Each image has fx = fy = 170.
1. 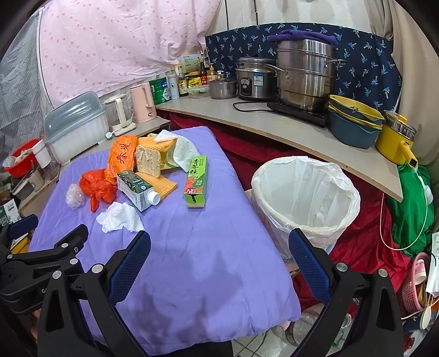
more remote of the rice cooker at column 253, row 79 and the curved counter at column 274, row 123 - The rice cooker.
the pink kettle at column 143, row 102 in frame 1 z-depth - 85.8 centimetres.
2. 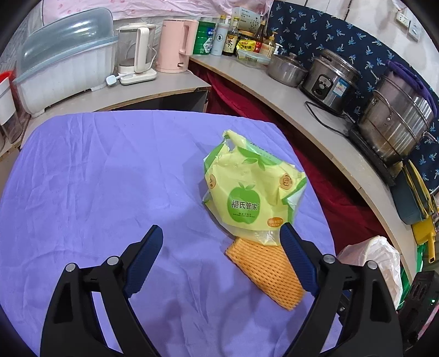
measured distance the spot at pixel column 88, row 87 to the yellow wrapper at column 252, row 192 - 60.2 centimetres.
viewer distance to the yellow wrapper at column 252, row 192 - 19.2 centimetres.
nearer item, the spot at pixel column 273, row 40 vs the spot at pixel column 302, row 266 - The spot at pixel column 302, row 266.
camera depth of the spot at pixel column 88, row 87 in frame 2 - 37.2 centimetres.
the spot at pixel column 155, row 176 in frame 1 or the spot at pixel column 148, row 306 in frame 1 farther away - The spot at pixel column 155, row 176 in frame 1.
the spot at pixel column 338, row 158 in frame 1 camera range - 40.1 centimetres.
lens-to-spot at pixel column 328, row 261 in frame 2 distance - 6.4 centimetres.
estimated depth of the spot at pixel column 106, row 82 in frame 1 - 74.7 centimetres.
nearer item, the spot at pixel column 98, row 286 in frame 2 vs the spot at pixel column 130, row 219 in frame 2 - The spot at pixel column 98, row 286 in frame 2.
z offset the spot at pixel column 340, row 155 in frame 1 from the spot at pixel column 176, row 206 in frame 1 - 5.6 centimetres.
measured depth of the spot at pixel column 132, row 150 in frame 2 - 25.9 centimetres.
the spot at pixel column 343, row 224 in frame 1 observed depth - 24.8 centimetres.
